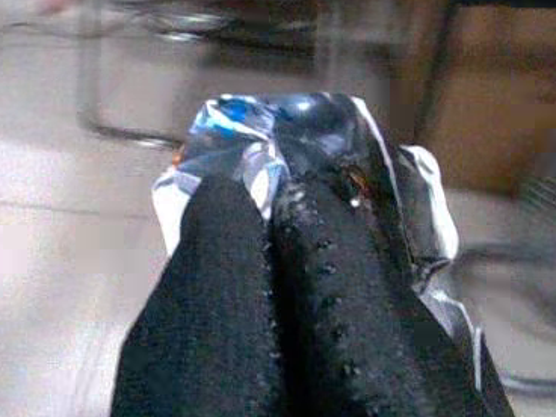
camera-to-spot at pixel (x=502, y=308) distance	37.9 inches
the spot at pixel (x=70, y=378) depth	34.0 inches
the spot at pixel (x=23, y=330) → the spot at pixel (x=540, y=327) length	30.0 inches
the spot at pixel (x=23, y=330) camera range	35.5 inches
